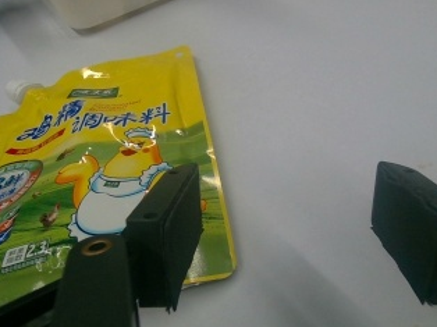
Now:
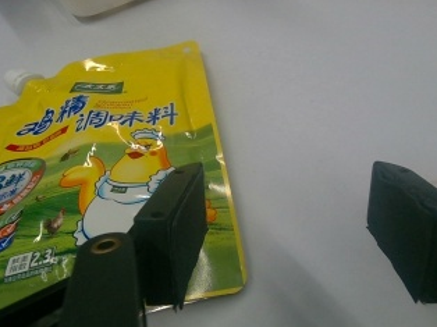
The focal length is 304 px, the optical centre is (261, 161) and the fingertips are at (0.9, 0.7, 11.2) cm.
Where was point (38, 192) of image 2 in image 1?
[35, 190]
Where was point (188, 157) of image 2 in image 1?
[179, 153]
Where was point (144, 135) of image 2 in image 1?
[137, 134]
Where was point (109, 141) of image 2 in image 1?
[103, 140]
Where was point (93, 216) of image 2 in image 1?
[87, 209]
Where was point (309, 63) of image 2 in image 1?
[300, 62]
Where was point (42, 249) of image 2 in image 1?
[37, 241]
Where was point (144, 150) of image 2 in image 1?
[137, 148]
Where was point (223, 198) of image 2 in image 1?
[213, 189]
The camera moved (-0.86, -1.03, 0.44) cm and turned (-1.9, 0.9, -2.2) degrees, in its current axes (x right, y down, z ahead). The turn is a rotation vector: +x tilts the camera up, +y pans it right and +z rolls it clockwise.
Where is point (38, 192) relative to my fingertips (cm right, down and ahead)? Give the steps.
In image 1: (35, 190)
Lens distortion: small
With the camera's turn undone = (35, 190) rotated by (1.9, -0.9, 2.2) degrees = (27, 171)
Shift in y = 171 - 192 = -21 px
Pixels from centre = 171 - 161 = 10 px
Depth = (focal length * move down - pixels from centre * move ahead) / shift = (304 * (-1.03) - 10 * 0.44) / (-21) = (-313.12 - 4.4) / (-21) = -317.52 / (-21) = 15.1 cm
Right of the camera = (x - centre x) * depth / focal length = (38 - 261) * 15.1 / 304 = -11.1 cm
Down from the camera = (y - centre y) * depth / focal length = (192 - 161) * 15.1 / 304 = 1.5 cm
Offset = (right, down, depth) - fingertips = (-11.1, 1.5, 15.1) - (0.9, 0.7, 11.2) = (-12.0, 0.8, 3.9) cm
Would the fingertips close on that exact spot? no
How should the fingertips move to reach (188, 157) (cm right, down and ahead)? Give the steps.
In image 1: (179, 153)
Lens distortion: small, but the parallax is too slight for a reliable depth
Depth: about 16.6 cm
Right of the camera = (x - centre x) * depth / focal length = (188 - 261) * 16.6 / 304 = -4.0 cm
Down from the camera = (y - centre y) * depth / focal length = (157 - 161) * 16.6 / 304 = -0.2 cm
Offset = (right, down, depth) - fingertips = (-4.0, -0.2, 16.6) - (0.9, 0.7, 11.2) = (-4.9, -0.9, 5.4) cm
Would the fingertips close on that exact spot? no
